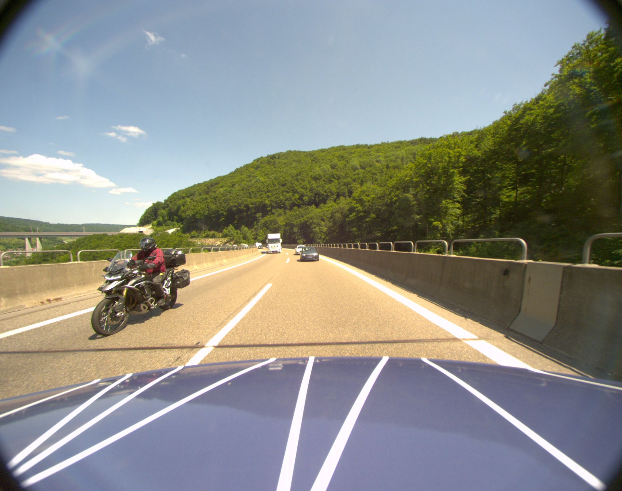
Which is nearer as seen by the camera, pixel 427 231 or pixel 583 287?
pixel 583 287

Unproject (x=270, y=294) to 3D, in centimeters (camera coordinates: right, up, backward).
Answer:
(-145, -160, -755)

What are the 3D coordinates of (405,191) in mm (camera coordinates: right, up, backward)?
(28137, 17019, -65998)

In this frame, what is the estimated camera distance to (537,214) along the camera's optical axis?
48.9 m

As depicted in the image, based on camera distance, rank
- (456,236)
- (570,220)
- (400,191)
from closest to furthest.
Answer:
(570,220) < (400,191) < (456,236)

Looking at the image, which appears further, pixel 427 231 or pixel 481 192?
pixel 427 231

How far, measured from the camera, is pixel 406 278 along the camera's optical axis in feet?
25.2

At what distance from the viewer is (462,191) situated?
162ft

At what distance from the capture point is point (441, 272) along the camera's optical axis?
5.66 meters

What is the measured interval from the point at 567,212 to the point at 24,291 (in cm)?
6482

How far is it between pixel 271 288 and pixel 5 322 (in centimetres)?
666

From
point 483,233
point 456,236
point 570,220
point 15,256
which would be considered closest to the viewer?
point 15,256

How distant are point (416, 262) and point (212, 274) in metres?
11.7

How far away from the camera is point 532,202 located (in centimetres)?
4810

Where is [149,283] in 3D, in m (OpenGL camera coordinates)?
(-3.53, -0.78, -4.74)

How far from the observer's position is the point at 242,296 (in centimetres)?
732

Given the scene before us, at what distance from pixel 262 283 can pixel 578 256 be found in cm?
4042

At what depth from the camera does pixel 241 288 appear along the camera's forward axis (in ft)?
28.7

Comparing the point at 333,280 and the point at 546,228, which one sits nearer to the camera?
the point at 333,280

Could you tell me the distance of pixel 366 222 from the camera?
78087 mm

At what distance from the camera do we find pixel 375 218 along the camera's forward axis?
7634 centimetres

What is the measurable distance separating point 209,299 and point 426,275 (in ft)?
22.2

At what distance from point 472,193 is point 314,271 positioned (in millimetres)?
56623
